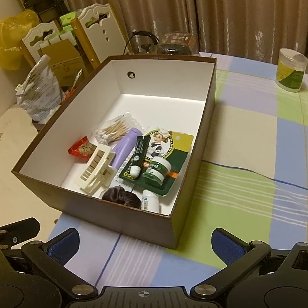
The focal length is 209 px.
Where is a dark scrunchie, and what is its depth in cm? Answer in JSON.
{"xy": [120, 197], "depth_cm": 31.3}
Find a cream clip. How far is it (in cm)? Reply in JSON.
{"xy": [96, 168], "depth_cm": 35.4}
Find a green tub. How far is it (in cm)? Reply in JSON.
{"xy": [290, 69], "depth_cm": 38.1}
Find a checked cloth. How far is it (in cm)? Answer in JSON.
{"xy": [283, 153], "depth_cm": 33.7}
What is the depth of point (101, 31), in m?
0.937
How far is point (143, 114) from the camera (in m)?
0.462
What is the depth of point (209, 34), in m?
1.209
